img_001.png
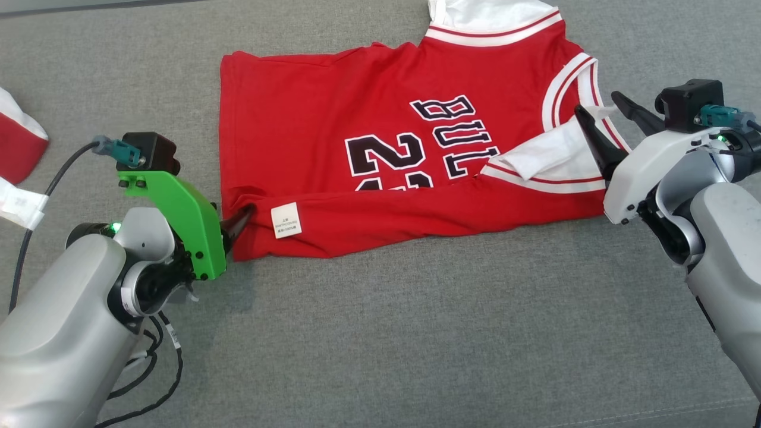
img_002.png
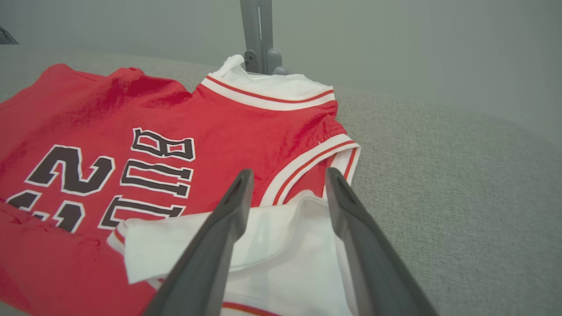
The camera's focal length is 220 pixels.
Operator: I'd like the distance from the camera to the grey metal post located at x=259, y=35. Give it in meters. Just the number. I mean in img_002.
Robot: 0.547
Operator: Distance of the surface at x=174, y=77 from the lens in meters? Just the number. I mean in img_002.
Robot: 0.294
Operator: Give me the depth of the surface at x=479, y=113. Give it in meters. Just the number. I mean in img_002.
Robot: 0.286
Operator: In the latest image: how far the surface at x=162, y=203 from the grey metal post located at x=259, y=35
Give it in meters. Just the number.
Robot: 0.513
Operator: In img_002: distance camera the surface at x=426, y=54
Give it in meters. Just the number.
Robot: 0.476
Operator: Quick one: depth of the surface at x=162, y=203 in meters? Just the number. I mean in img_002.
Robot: 0.169
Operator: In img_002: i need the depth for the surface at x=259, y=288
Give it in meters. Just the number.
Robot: 0.131
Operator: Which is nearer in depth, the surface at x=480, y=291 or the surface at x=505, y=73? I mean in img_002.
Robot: surface at x=480, y=291
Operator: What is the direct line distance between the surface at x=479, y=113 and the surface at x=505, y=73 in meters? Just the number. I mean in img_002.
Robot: 0.309
